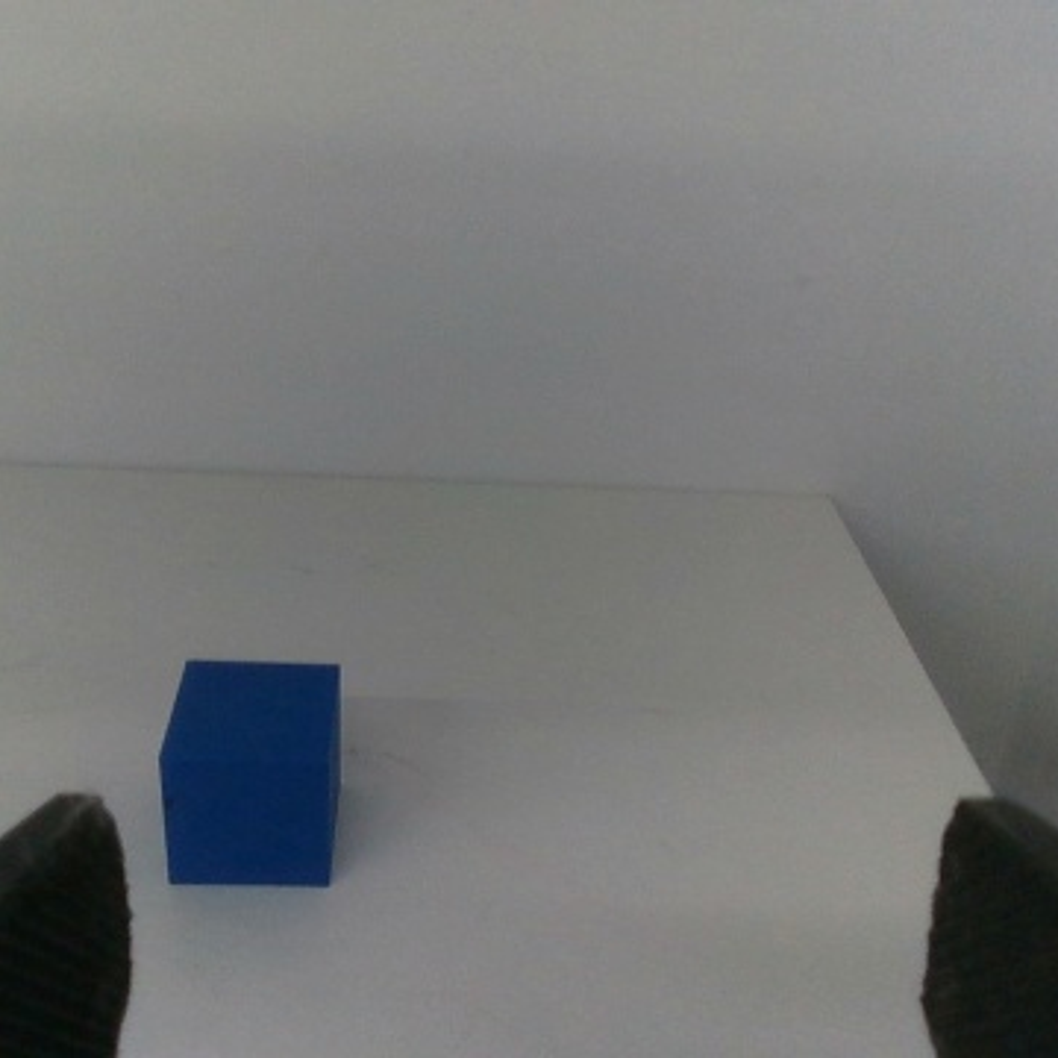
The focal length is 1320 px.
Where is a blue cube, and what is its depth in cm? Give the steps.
Pixel: (248, 750)
Opposite edges: (247, 881), (251, 661)
Size in pixels = √((251 − 247)² + (881 − 661)²) = 220 px
True size ≈ 6.9 cm
Depth = focal length × true size ÷ size in pixels = 1320 × 6.9 ÷ 220 = 41.4 cm
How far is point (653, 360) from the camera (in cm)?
64.9
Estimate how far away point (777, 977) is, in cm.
39.2
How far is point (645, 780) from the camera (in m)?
0.471
